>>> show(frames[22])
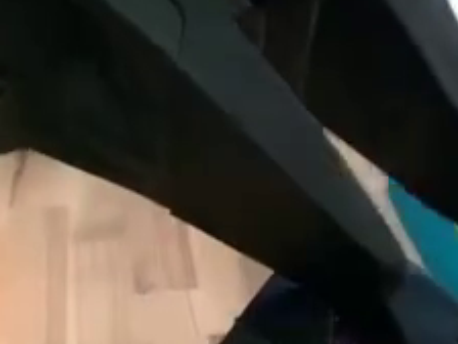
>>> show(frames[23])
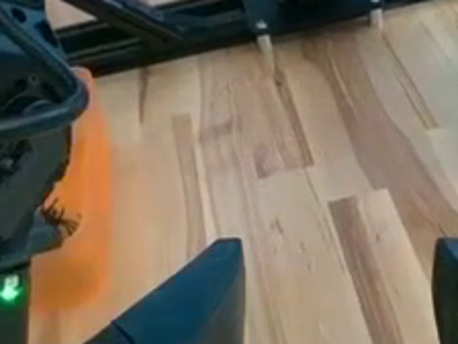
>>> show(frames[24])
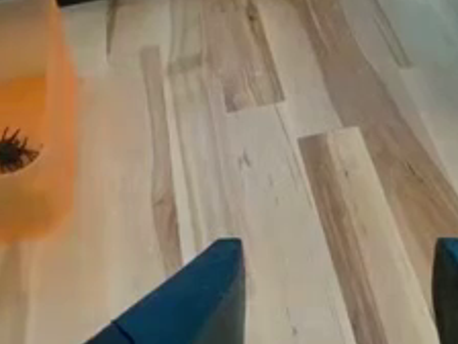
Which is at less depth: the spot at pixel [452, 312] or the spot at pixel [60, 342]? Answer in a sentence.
The spot at pixel [452, 312] is nearer.
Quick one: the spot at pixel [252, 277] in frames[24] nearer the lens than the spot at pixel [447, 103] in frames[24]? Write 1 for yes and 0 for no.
1
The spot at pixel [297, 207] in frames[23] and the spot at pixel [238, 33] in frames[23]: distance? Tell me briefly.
About 22.2 cm, straight-line.
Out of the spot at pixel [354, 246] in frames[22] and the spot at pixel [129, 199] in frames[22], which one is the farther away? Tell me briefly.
The spot at pixel [129, 199] in frames[22].
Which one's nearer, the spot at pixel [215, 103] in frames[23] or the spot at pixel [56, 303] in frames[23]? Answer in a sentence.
Pretty sure it's the spot at pixel [56, 303] in frames[23].
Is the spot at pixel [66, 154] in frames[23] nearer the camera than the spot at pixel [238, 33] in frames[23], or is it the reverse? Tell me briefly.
Going with the spot at pixel [66, 154] in frames[23].
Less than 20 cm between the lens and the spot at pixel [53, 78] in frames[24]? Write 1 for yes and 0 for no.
0
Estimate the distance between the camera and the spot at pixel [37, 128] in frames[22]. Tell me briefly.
Looks like 11.3 cm.
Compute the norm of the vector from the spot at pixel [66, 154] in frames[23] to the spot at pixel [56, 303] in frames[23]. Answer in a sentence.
I'd say 20.2 cm.
